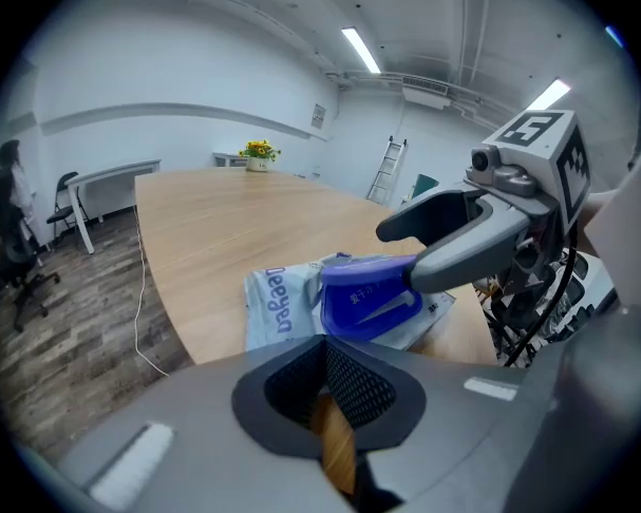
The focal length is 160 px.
How much farther point x=374, y=165 is than point x=276, y=140 from the camera: 0.7 metres.
The distance from the pack near x=283, y=302 to point x=343, y=182 is 4.5 metres.
Seen from the camera, point x=343, y=182 lies further off than the pack near x=283, y=302 by about 3.9 metres.
Along the camera's viewing axis, point x=361, y=157 is 3.6 metres out.
Point x=361, y=192 sits deeper in the scene than point x=266, y=204, by 3.5 metres.
